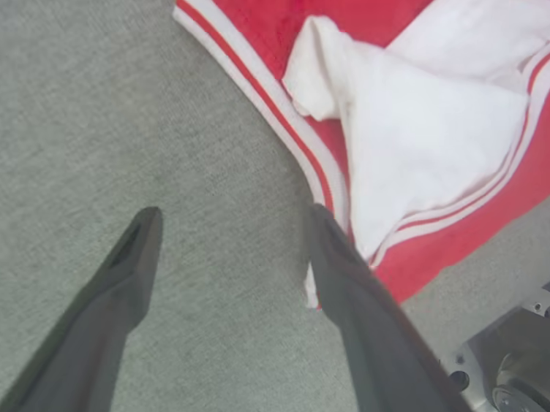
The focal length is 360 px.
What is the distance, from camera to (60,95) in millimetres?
144

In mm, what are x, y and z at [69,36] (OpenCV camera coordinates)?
(-88, -73, 142)

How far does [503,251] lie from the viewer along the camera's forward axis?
204 millimetres

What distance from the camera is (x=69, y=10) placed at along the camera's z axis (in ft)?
0.46

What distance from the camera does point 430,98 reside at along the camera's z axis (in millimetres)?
145

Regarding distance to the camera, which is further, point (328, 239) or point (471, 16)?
point (471, 16)

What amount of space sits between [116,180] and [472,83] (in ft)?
0.51

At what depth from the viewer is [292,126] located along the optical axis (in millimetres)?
154

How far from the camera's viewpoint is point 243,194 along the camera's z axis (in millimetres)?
165

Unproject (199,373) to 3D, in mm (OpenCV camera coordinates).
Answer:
(-37, 82, 176)

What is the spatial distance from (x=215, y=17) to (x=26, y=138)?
0.10 m

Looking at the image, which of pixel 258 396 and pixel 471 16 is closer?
pixel 471 16

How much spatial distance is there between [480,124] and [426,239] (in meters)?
0.06

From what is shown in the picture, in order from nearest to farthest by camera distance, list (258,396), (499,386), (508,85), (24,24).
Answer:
(24,24)
(508,85)
(258,396)
(499,386)

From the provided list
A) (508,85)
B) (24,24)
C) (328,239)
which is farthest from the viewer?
(508,85)

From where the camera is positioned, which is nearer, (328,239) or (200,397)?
(328,239)

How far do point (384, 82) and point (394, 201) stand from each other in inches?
1.90

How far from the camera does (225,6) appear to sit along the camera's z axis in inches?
5.54

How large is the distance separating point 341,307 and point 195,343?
0.378 feet

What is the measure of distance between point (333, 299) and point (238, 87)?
10.9 cm

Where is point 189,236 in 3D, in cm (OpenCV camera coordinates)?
(-3.9, 1.4, 16.2)

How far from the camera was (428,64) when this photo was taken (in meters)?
0.16

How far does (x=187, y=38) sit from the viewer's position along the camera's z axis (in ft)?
0.49
